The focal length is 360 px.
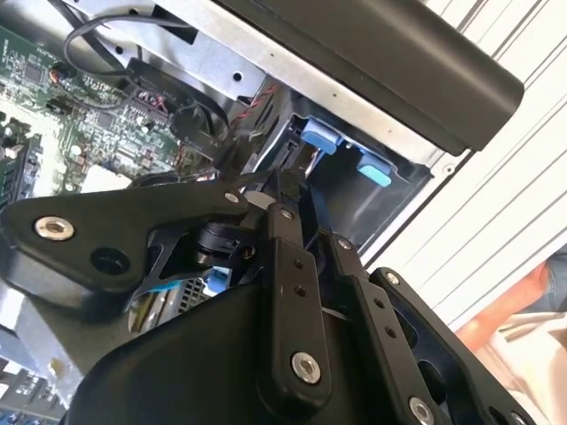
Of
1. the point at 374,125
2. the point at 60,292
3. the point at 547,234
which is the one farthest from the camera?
the point at 547,234

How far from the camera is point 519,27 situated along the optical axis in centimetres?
28.0

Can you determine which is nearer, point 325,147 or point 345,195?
point 325,147

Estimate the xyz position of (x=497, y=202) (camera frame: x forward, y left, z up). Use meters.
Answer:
(0.364, -0.221, 0.011)

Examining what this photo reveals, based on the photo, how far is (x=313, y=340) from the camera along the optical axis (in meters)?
0.071

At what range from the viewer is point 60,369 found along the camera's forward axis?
2.43 inches

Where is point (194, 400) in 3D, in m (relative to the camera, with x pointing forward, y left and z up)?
(0.058, 0.015, -0.031)

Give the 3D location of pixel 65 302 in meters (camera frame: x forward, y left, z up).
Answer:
(0.064, 0.040, -0.017)

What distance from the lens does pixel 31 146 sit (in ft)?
0.991

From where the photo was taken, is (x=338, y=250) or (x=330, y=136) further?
(x=330, y=136)

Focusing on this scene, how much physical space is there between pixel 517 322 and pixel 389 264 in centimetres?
38.3

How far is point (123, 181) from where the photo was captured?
1.037ft

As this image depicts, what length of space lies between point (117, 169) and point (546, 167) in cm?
40.5

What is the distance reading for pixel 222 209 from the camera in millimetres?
106

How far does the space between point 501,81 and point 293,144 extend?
0.288 feet

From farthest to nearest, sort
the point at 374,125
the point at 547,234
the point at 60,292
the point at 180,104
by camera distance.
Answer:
the point at 547,234 > the point at 180,104 > the point at 374,125 > the point at 60,292

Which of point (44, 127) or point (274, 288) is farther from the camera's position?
point (44, 127)

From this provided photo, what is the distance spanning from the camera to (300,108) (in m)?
0.158

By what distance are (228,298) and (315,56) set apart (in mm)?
94

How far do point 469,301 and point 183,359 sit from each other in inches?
18.28

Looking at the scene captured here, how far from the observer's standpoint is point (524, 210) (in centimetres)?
37.0

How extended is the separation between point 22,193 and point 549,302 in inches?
31.22

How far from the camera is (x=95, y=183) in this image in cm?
31.3
